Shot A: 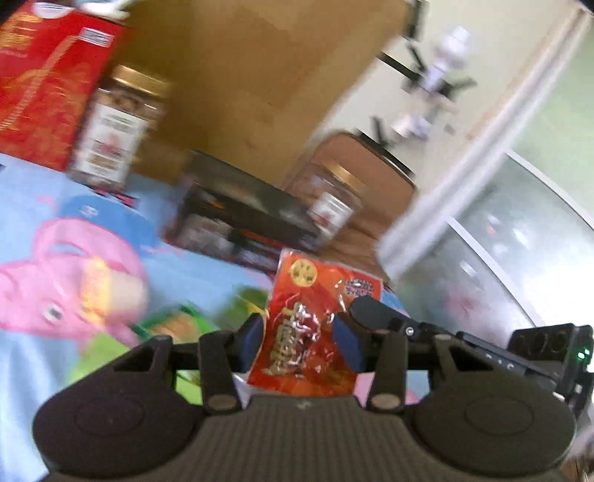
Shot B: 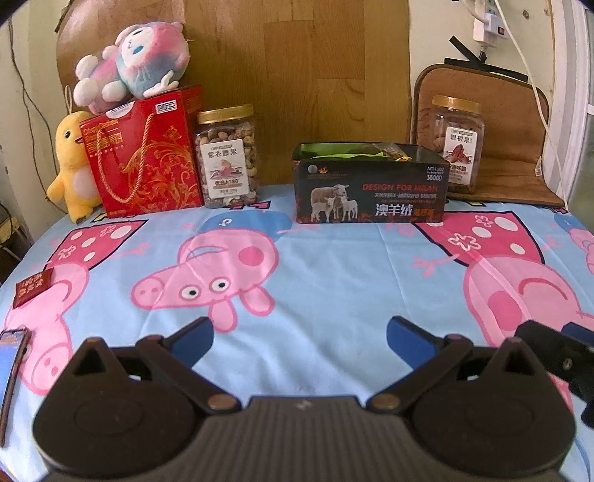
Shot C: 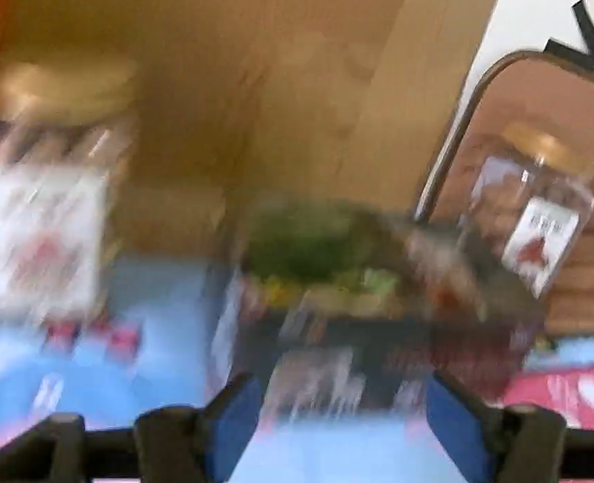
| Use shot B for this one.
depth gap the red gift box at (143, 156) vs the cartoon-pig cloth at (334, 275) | 9.0 cm |
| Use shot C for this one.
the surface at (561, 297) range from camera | 48.3 cm |
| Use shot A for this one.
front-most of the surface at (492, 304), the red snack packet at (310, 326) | The red snack packet at (310, 326) |
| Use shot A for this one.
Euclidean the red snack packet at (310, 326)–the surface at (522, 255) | 61.1 cm |
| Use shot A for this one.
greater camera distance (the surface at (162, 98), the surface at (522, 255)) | The surface at (522, 255) |
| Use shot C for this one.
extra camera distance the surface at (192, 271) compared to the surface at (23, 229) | 12.5 cm |
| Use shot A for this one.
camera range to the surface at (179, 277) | 25.8 cm |
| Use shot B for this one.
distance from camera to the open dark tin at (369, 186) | 30.9 cm |
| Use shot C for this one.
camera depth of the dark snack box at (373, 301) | 25.6 cm |
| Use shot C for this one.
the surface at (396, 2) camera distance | 36.5 cm |
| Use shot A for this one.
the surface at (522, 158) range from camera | 52.5 cm |
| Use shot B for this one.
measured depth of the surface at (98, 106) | 30.7 cm |
